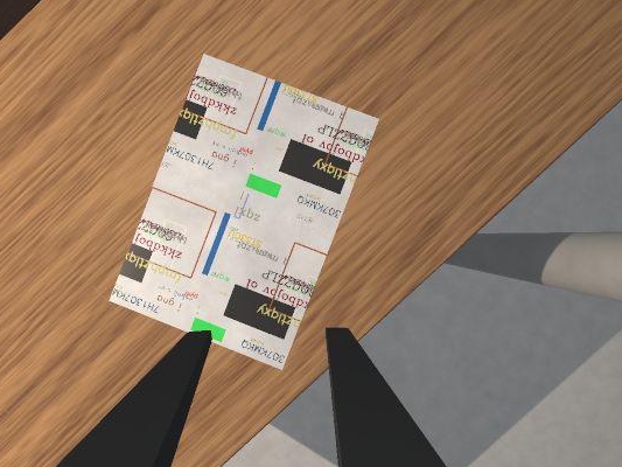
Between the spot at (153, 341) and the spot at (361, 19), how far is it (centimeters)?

42.6 centimeters

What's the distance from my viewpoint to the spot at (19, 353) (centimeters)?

41.6 centimeters

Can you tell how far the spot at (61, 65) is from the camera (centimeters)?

41.7 centimeters

